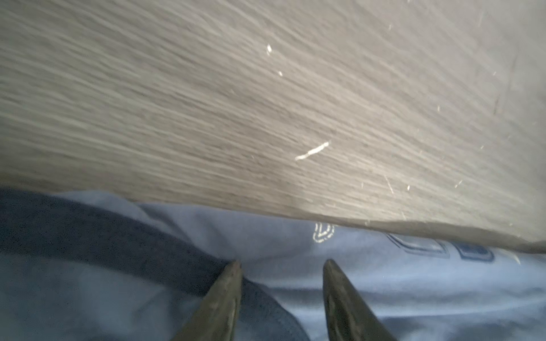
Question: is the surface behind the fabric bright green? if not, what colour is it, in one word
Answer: grey-brown

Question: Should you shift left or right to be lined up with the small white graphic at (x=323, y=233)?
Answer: Right.

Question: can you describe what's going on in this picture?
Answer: a piece of blue-grey fabric with a darker band and a few small printed marks lies on a grey-brown, wood-grain surface. two dark gripper fingertips reach in from the bottom edge over the fabric. there are also some small pale marks on the surface.

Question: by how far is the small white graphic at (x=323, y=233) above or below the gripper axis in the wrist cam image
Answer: 0.004 m up.

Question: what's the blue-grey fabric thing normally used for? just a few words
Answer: probably wearing, as clothing

